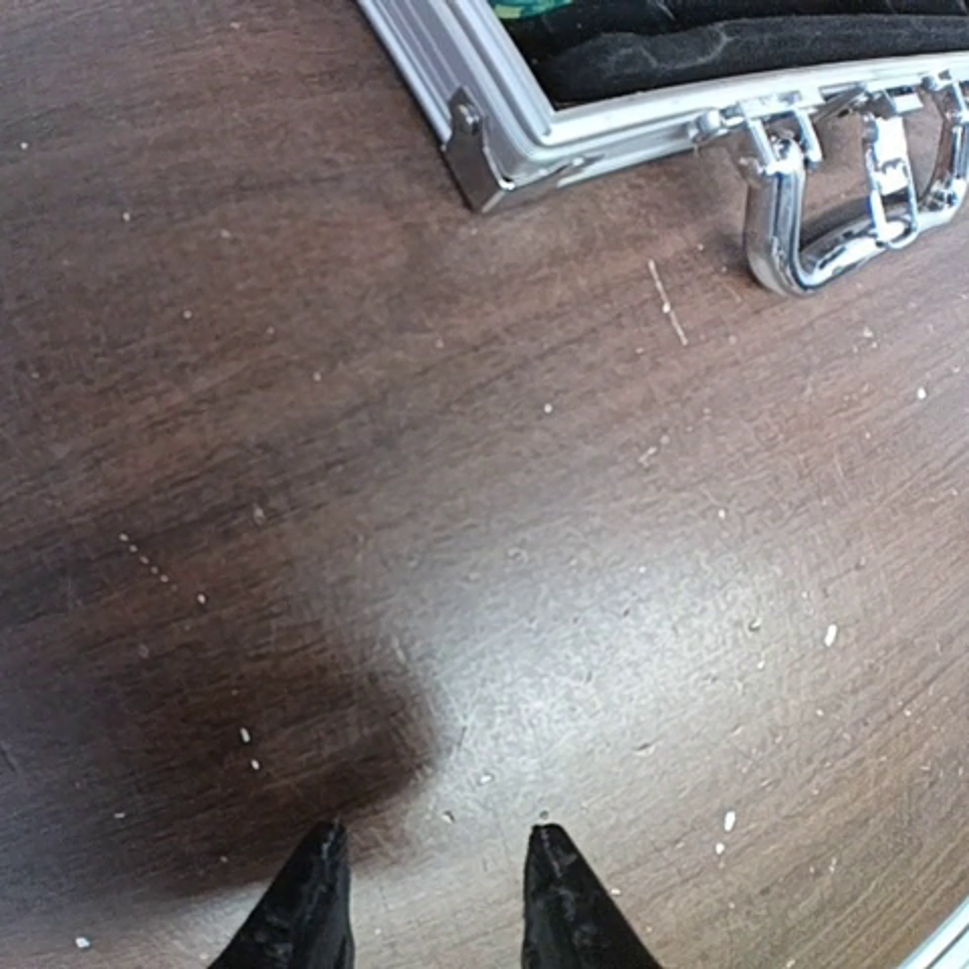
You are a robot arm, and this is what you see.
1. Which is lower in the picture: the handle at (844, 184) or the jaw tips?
the jaw tips
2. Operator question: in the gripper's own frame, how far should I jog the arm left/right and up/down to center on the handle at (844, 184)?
107 mm right; 104 mm up
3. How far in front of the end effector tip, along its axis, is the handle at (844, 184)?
about 102 mm
